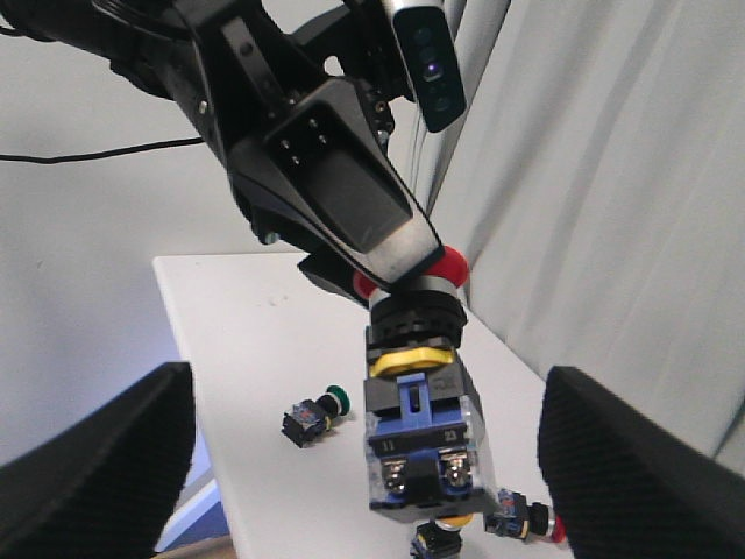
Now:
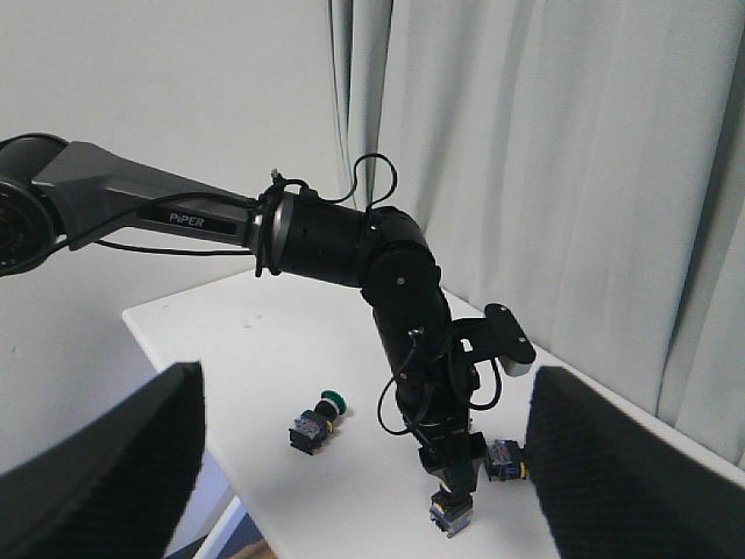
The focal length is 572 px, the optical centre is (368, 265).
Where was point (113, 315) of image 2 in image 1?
[145, 258]
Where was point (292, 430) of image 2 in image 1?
[288, 415]
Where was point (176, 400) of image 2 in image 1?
on the gripper
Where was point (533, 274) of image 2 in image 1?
[583, 327]
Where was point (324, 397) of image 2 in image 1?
[329, 392]
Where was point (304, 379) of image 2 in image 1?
[312, 369]
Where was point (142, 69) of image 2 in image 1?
hidden
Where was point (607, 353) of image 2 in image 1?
hidden
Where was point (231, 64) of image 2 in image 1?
hidden
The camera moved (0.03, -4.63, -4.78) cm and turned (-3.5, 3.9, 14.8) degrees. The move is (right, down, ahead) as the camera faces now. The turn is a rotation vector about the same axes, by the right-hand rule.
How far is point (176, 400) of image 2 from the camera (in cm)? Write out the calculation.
Same point in image 1: it moves with the camera, so can't triangulate
Depth by eye ≈ 9.8 cm
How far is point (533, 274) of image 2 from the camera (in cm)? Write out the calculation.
Same point in image 1: (583, 327)
Lens distortion: small
Without the rotation = (583, 327) rotated by (3.5, -3.9, -14.8) degrees = (544, 241)
Shift in y = 241 - 274 = -33 px
Pixels from centre = 241 - 265 = -24 px
Depth = (focal length · move down - pixels from centre · move ahead) / shift = (572 · (-4.63) - (-24) · (-4.78)) / (-33) = (-2648.36 - 114.72) / (-33) = -2763.08 / (-33) = 83.7 cm
